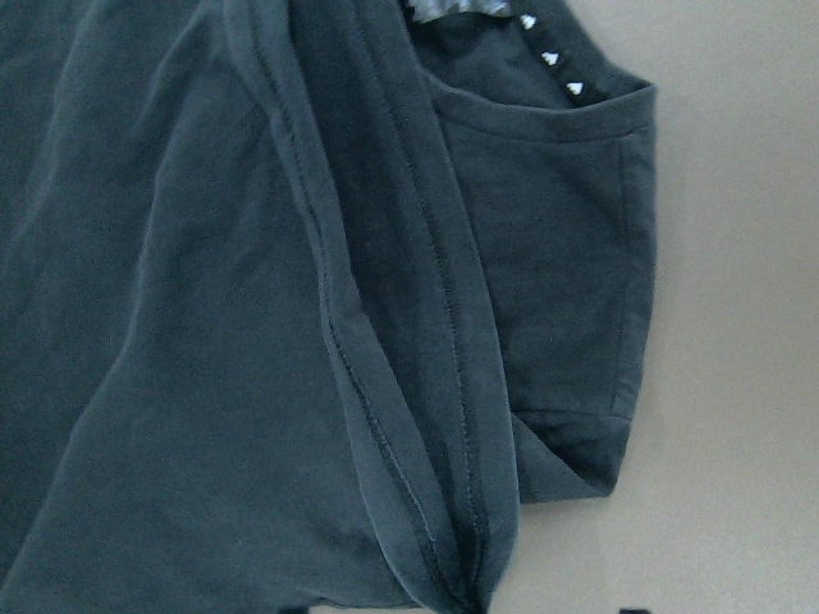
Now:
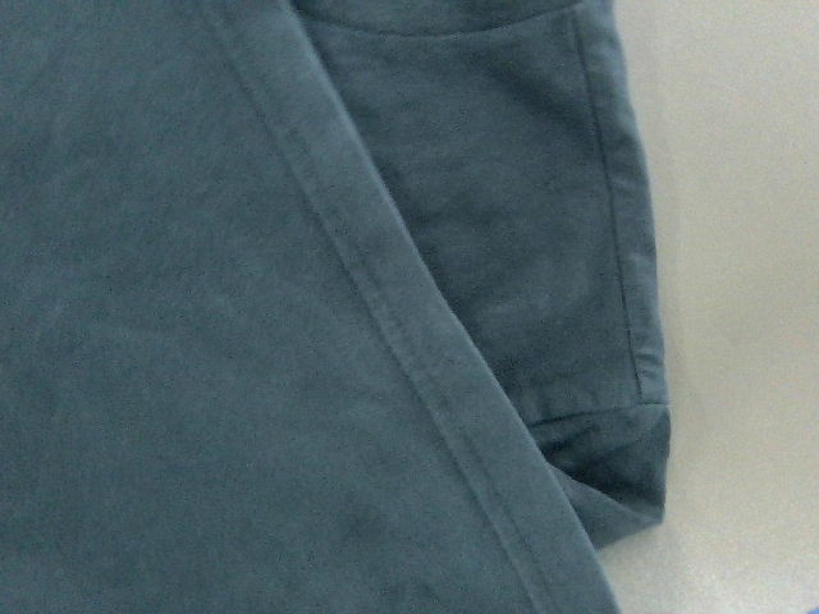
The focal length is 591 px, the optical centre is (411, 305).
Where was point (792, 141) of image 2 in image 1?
out of view
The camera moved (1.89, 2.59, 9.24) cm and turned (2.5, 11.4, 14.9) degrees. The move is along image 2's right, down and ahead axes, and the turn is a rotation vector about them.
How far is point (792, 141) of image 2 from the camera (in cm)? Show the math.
In image 1: out of view, so can't triangulate
Depth by eye ~ 19.2 cm
